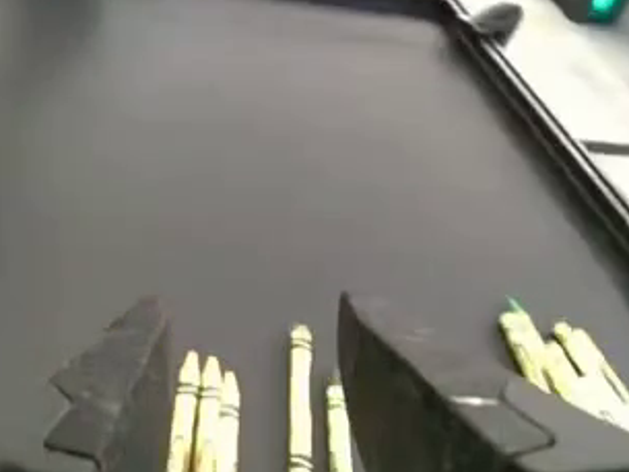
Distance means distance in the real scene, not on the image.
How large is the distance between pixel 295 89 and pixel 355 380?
1.381ft

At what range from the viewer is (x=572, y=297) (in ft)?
1.450

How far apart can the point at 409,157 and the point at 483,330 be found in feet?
0.474

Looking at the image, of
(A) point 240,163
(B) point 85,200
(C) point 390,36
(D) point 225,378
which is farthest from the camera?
(C) point 390,36

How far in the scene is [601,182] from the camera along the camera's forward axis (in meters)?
0.516

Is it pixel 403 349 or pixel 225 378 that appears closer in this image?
pixel 403 349

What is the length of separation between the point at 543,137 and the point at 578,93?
2.392 meters

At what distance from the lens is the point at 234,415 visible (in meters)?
0.294

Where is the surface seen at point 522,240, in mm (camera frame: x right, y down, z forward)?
(132, 2, 466)

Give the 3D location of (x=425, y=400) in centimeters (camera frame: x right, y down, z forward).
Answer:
(1.2, 1.8, 7.8)

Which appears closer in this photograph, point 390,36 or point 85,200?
point 85,200

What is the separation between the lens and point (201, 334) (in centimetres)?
32.2

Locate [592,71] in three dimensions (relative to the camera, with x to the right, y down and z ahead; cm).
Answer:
(110.9, -67.6, 294.2)

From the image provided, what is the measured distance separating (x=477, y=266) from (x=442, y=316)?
5.4 centimetres

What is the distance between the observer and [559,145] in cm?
54.4

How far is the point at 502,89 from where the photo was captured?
0.596 meters

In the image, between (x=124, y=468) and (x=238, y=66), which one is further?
(x=238, y=66)

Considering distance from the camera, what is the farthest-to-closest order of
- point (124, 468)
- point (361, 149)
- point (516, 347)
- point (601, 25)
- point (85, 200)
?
point (601, 25) > point (361, 149) > point (516, 347) > point (85, 200) > point (124, 468)

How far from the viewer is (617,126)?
8.749ft

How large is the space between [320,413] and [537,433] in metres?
0.257

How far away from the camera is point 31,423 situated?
64 mm

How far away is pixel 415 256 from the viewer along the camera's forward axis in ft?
1.371

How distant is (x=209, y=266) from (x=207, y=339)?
47mm
